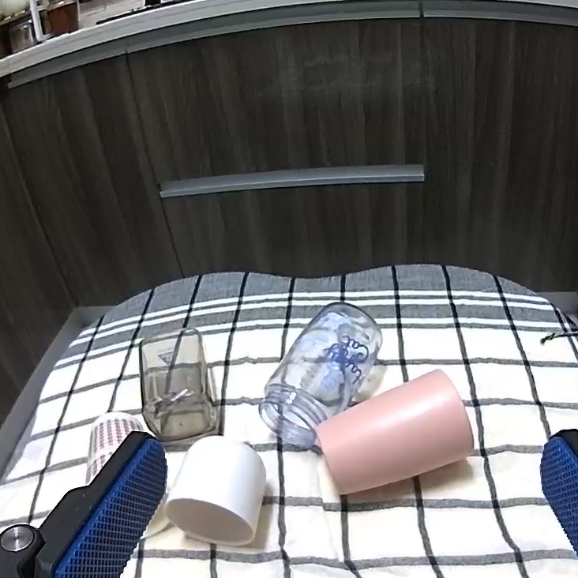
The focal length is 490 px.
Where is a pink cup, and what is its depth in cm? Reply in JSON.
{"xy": [414, 429], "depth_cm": 33.9}
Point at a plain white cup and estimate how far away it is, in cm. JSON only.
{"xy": [220, 482], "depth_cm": 31.1}
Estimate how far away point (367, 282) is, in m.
0.590
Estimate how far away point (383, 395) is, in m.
0.363
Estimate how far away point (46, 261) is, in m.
1.122
